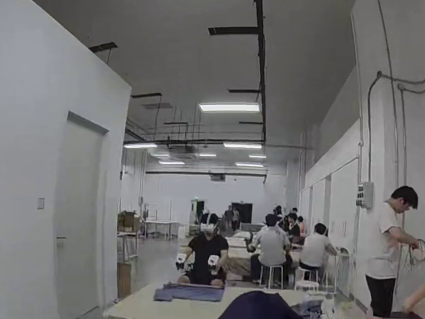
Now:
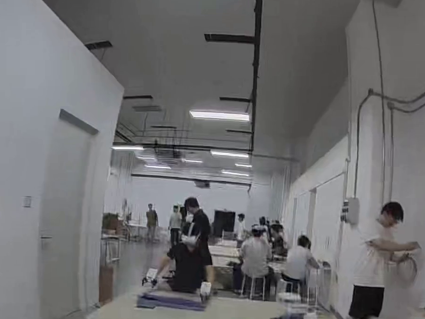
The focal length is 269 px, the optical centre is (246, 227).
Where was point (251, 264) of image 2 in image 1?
[268, 254]
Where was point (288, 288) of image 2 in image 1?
[306, 275]
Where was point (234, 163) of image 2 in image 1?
[248, 155]
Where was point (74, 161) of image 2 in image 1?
[86, 161]
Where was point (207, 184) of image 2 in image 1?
[222, 177]
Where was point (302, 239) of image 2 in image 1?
[319, 227]
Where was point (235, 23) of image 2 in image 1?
[237, 15]
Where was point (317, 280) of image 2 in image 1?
[335, 266]
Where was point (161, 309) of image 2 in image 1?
[178, 301]
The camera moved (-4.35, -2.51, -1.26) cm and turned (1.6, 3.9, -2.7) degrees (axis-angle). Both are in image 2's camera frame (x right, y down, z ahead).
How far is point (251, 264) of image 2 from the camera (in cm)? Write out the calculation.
In image 1: (268, 254)
Lens distortion: small
With the camera's turn undone = (268, 254) rotated by (-1.6, -3.9, 2.7) degrees = (248, 262)
Disparity in x = 248 - 251 = -3 px, too small to triangulate
Depth by eye ~ 460.4 cm
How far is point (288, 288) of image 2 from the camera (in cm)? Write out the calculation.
In image 1: (306, 275)
Lens distortion: small
With the camera's turn undone = (306, 275) rotated by (-1.6, -3.9, 2.7) degrees = (285, 284)
Disparity in y = 284 - 288 = -4 px, too small to triangulate
Depth by eye ~ 447.0 cm
